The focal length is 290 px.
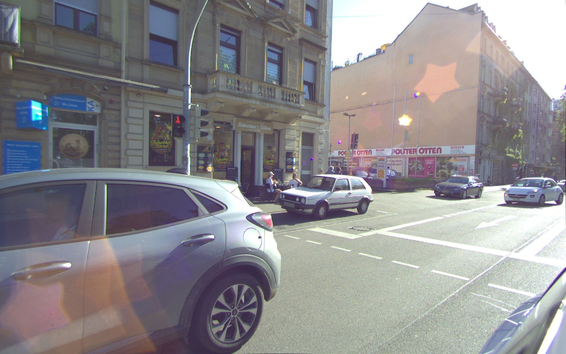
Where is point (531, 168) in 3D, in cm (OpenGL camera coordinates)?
(4522, 95, -5239)

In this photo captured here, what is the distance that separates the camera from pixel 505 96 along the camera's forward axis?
37.2m

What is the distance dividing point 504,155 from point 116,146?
47.7 metres

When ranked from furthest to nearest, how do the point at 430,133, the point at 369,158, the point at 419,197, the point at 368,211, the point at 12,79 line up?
the point at 369,158
the point at 430,133
the point at 419,197
the point at 368,211
the point at 12,79

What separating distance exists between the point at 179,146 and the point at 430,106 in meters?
36.0

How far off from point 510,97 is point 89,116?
49724mm

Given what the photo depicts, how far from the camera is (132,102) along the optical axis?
9.68 meters

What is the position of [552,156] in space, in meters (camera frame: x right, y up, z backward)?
(60.56, 3.64, -64.85)

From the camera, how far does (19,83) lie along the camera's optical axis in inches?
308

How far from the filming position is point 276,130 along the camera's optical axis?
14.1 m

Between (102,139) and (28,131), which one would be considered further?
(102,139)

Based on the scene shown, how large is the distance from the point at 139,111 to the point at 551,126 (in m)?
85.2

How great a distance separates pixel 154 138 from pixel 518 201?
1921 centimetres

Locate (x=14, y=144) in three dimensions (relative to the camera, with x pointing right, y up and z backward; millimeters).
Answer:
(-7068, 762, -7824)

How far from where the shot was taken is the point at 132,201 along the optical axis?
218cm

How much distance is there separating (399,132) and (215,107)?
118 feet

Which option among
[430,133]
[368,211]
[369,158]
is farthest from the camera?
[369,158]

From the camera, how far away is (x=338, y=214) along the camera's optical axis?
34.3 feet

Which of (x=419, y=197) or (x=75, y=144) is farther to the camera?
(x=419, y=197)

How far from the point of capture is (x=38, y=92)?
8079 mm

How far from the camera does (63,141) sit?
29.6 feet

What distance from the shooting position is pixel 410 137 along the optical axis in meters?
39.9

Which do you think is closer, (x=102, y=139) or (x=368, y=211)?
(x=102, y=139)
